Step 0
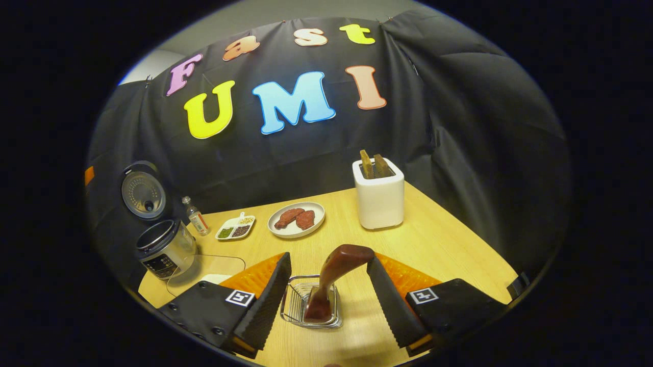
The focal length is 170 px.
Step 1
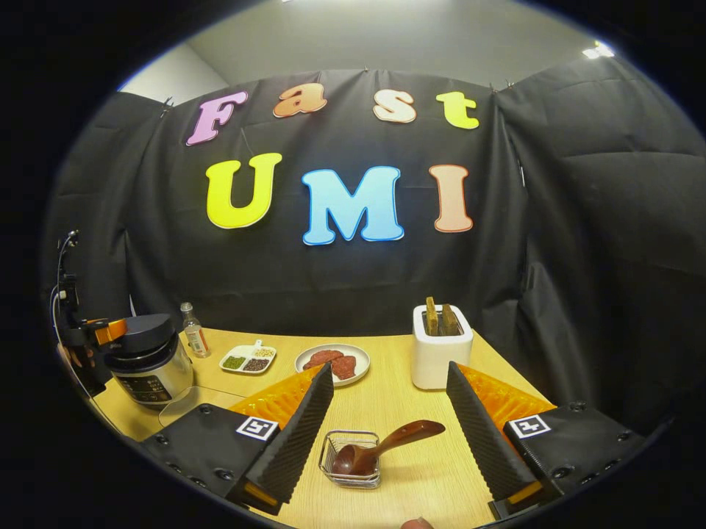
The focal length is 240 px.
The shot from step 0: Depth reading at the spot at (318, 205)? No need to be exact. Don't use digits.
Fifty-seven centimetres
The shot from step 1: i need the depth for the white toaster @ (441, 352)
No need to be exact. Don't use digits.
Forty centimetres
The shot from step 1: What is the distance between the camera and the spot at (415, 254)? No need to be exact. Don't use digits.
Eighty-four centimetres
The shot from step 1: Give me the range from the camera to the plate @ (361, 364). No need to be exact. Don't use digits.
Fifty-six centimetres
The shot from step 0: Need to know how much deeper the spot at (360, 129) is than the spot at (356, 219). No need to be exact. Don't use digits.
Twenty-seven centimetres
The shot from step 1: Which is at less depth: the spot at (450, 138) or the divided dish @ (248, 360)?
The divided dish @ (248, 360)
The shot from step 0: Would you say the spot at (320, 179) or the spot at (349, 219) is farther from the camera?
The spot at (320, 179)
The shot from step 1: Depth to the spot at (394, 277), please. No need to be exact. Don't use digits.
Eighty-five centimetres
